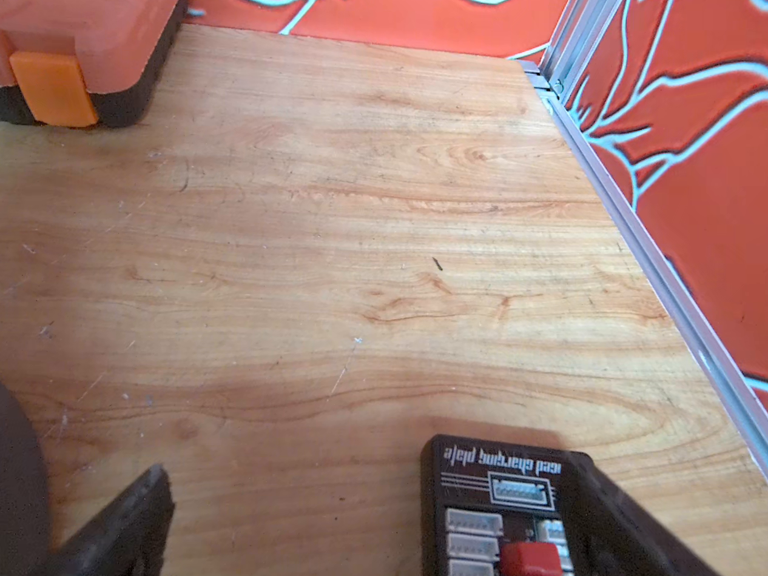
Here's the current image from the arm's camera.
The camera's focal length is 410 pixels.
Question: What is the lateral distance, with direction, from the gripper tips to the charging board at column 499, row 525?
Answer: Estimate: 4.8 cm to the right.

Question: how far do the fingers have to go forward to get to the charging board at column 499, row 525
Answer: Approximately 2.7 cm.

